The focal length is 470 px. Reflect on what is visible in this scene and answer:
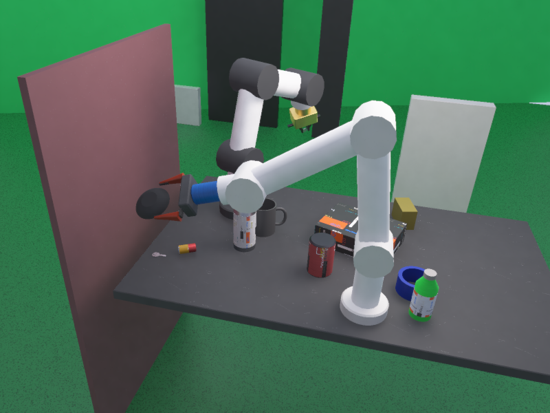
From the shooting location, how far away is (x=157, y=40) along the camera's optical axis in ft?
5.06

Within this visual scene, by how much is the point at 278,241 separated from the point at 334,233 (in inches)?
7.18

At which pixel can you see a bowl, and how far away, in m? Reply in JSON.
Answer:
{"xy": [152, 203], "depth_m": 1.176}

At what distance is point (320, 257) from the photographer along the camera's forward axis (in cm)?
130.0

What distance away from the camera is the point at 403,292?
4.174 feet

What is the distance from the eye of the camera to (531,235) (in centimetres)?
158.1

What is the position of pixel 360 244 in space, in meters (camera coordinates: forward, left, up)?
(1.104, -0.200, -0.088)

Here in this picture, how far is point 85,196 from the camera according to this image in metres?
1.27

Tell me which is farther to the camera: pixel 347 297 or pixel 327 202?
pixel 327 202

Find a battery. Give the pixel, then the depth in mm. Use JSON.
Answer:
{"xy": [187, 248], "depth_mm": 1400}

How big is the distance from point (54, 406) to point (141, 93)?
118.0 centimetres

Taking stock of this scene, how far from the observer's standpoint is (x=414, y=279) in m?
1.33

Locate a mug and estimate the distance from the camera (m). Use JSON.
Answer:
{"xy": [268, 218], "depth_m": 1.476}

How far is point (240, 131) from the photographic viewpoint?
1481 millimetres

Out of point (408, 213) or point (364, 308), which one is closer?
point (364, 308)

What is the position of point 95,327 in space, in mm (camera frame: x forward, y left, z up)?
(1424, 542, -364)

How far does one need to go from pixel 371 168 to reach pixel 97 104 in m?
0.75

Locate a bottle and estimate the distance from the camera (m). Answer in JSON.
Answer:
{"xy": [424, 297], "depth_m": 1.164}

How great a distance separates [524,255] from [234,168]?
0.95m

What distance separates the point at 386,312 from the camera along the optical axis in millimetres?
1185
